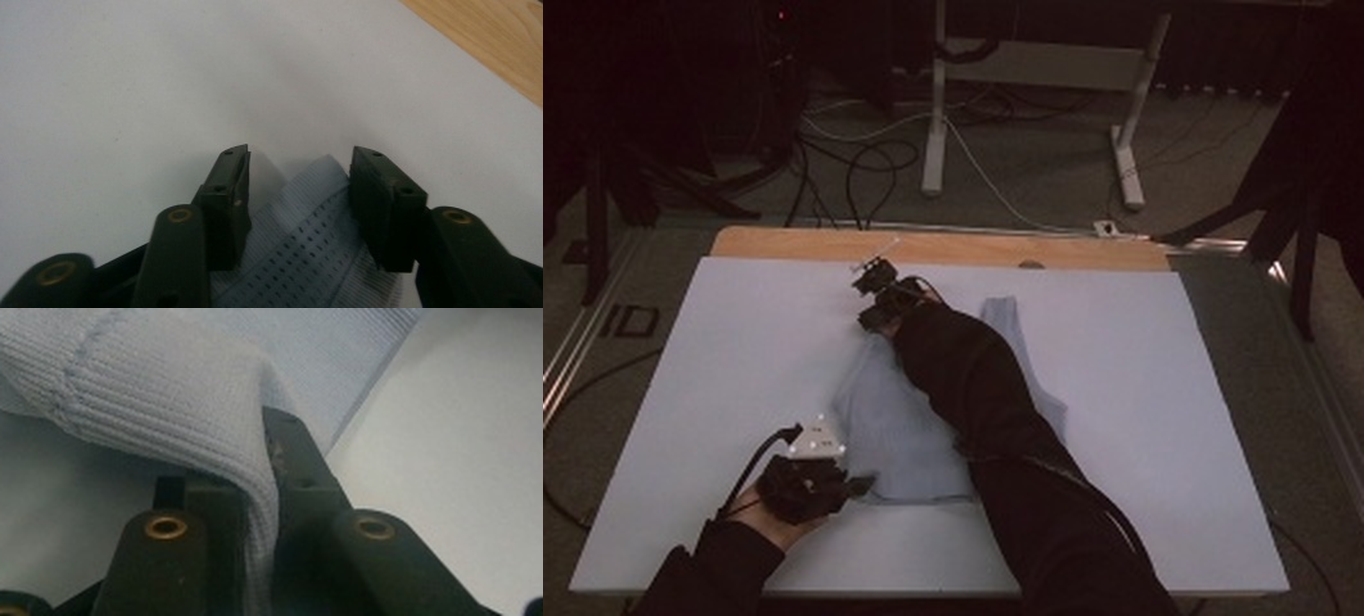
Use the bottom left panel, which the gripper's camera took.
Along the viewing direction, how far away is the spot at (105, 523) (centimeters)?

I'd estimate 11.0 centimeters.

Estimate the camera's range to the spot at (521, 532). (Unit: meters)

I'd estimate 0.162 meters.

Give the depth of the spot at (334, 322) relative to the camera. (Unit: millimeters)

About 174 millimeters from the camera.

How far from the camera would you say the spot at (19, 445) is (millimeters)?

Approximately 113 millimeters.

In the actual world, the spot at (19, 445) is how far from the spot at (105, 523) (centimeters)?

Best guess: 3.0 centimeters.

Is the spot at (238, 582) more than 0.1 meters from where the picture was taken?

Nope

